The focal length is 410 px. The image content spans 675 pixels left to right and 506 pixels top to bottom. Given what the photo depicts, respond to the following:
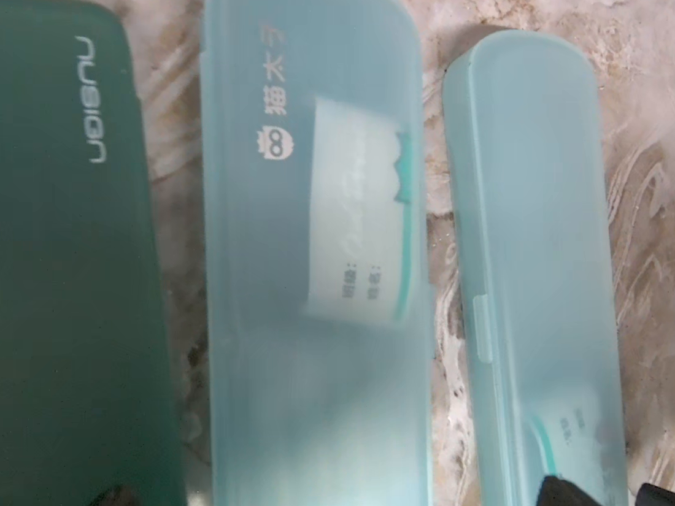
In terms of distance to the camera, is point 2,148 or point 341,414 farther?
point 341,414

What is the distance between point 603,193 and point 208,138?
6.76 inches

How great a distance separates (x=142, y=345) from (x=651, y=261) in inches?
10.14

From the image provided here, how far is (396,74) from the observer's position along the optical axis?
142 mm

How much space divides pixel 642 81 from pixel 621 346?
0.14m

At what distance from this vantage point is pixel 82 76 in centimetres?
9.6

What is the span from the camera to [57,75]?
0.10 metres

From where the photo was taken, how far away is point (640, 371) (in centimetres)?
22.4

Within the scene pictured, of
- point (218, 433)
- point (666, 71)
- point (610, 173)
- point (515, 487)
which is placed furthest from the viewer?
point (666, 71)

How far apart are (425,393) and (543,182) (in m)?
0.10

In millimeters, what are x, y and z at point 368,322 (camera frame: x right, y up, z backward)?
(10, -22, -133)

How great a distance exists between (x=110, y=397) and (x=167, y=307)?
0.110ft

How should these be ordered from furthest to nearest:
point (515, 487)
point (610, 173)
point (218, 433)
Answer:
point (610, 173), point (515, 487), point (218, 433)

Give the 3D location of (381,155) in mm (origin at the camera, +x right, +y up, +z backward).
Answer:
(15, 30, -138)

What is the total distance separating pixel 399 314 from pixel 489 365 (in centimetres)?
5.2

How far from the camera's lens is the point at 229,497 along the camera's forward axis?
0.376 ft

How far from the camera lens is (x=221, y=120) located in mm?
117

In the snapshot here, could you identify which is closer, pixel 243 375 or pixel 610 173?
pixel 243 375

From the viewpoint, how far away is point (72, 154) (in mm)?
95

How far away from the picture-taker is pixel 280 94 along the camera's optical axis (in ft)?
0.41

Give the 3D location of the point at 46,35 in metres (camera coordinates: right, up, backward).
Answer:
(-0.065, 0.045, -0.094)

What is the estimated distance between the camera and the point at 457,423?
6.71 inches

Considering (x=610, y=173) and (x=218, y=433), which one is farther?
(x=610, y=173)
